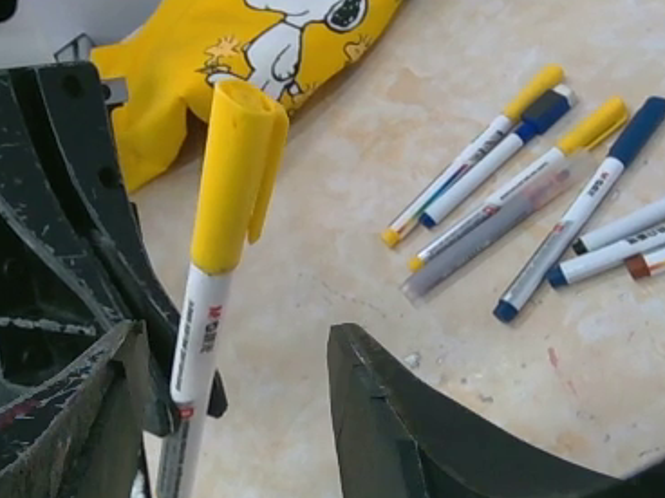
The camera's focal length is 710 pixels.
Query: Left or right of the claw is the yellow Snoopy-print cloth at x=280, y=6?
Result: right
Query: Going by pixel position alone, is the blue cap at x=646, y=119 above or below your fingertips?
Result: above
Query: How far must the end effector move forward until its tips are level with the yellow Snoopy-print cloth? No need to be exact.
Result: 366 millimetres
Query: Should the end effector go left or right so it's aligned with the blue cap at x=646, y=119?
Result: right
